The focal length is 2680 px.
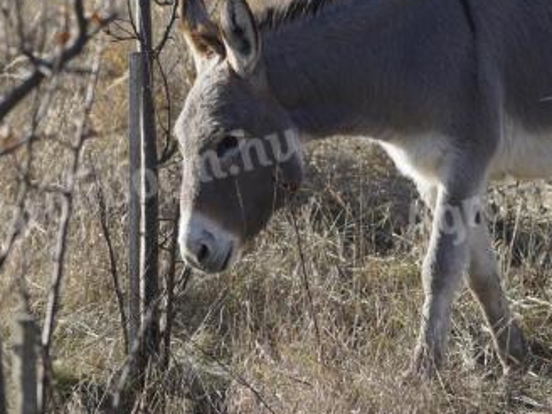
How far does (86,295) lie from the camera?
11.1 m

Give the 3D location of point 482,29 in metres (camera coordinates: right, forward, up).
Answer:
(0.73, 9.47, 0.63)

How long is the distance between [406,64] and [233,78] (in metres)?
0.71

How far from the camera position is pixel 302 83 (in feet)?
29.7

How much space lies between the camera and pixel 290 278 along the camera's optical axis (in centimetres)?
1122

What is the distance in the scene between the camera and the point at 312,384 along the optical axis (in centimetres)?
875

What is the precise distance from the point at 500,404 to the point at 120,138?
4.42 metres

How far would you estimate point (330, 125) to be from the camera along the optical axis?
9.16 m

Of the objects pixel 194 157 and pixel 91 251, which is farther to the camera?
pixel 91 251

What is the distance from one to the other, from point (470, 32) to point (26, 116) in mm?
5094

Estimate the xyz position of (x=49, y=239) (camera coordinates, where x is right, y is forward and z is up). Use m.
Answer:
(-0.93, 11.03, -0.13)

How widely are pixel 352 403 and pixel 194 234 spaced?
75cm

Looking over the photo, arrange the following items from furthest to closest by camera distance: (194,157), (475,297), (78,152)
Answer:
1. (475,297)
2. (194,157)
3. (78,152)

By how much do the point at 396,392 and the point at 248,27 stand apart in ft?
4.10

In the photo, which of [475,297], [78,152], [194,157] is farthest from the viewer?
[475,297]

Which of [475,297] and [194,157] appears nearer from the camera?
[194,157]

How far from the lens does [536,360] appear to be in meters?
10.2

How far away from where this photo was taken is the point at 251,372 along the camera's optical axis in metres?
9.57

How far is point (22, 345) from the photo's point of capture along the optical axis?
17.8ft

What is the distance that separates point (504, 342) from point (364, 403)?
173 cm

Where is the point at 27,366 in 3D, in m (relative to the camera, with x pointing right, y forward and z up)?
(-0.50, 5.44, -0.32)

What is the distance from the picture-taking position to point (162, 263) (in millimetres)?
11365

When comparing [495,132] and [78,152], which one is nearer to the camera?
[78,152]
